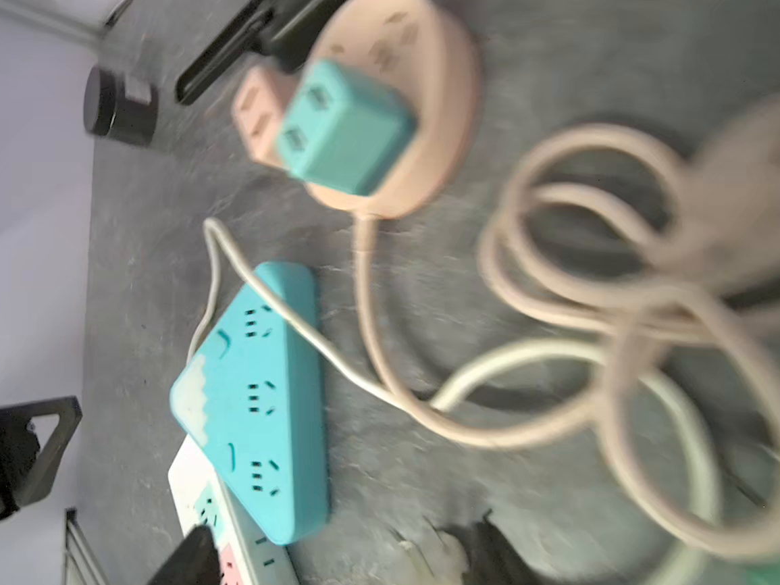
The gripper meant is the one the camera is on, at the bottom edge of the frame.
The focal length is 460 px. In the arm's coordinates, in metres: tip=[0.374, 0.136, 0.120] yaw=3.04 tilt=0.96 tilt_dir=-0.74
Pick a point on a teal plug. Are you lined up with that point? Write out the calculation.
Teal plug: pixel (351, 123)
Where the gripper would land if it went straight down: (569, 458)
Error right in the image: about -0.053 m
Error up in the image: about 0.117 m
Image right, in the arm's axes = (cos(yaw), sin(yaw)) = (cos(3.04), sin(3.04)) = (-0.995, 0.101)
Image up, in the arm's axes = (-sin(yaw), cos(yaw)) = (-0.101, -0.995)
Move = error right * image right + error up * image up = -0.053 * (-0.995, 0.101) + 0.117 * (-0.101, -0.995) = (0.041, -0.122) m
New position = tip + move = (0.374, 0.136) + (0.041, -0.122) = (0.415, 0.014) m
Length of the move = sqrt(0.041^2 + (-0.122)^2) = 0.129 m
Lined up (within 0.02 m)? 0.129 >= 0.02, so no
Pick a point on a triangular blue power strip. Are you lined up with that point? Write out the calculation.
Triangular blue power strip: pixel (248, 388)
Where the gripper would land if it went straight down: (569, 458)
Error right in the image: about -0.170 m
Error up in the image: about 0.010 m
Image right, in the arm's axes = (cos(yaw), sin(yaw)) = (cos(3.04), sin(3.04)) = (-0.995, 0.101)
Image up, in the arm's axes = (-sin(yaw), cos(yaw)) = (-0.101, -0.995)
Move = error right * image right + error up * image up = -0.170 * (-0.995, 0.101) + 0.010 * (-0.101, -0.995) = (0.168, -0.027) m
New position = tip + move = (0.374, 0.136) + (0.168, -0.027) = (0.542, 0.109) m
Length of the move = sqrt(0.168^2 + (-0.027)^2) = 0.170 m
Lined up (within 0.02 m)? 0.170 >= 0.02, so no
